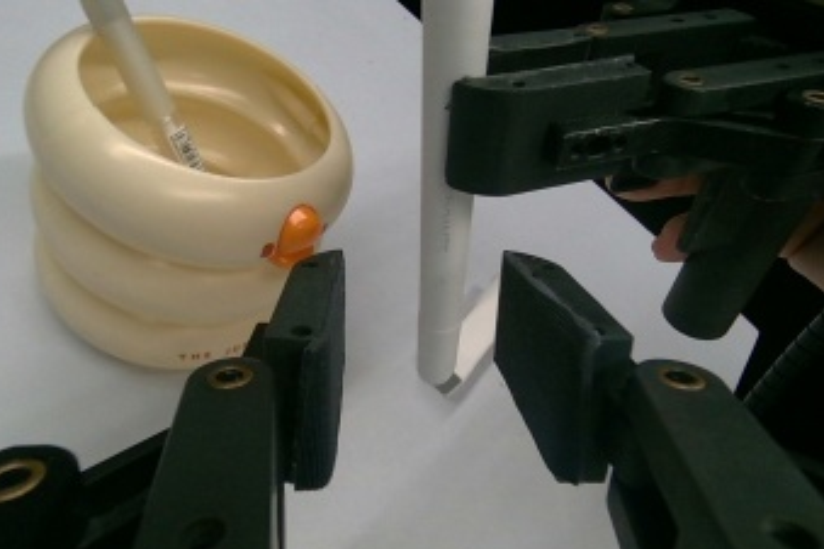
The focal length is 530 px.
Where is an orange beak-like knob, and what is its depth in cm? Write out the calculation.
Location: (302, 229)
Edge pixels: (283, 265), (314, 210)
Span in pixels = √((314 - 283)² + (265 - 210)²) = 63 px
Physical span ≈ 2.0 cm
Depth = focal length × physical span / span in pixels = 530 × 2.0 / 63 = 16.8 cm
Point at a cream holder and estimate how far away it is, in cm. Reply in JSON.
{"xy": [168, 241], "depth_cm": 14.8}
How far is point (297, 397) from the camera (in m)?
0.08
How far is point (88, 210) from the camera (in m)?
0.15
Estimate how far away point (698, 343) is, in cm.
40.1
